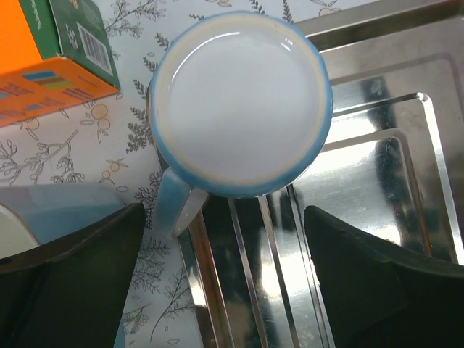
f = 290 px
Hey, is the hand aimed at the orange box seen at x=43, y=65 to within about 4.4 cm? Write 1 for yes and 0 for no.

0

Horizontally speaking, is the steel tray seen at x=377, y=180 right of the tool tip? Write 1 for yes and 0 for no.

1

How far forward of the tool tip is the steel tray seen at x=377, y=180, along the tool axis? No need to be exact.

5 cm

Please report the distance between the fingertips and the pale blue cup seen at x=243, y=105. No need to be exact.

6 cm

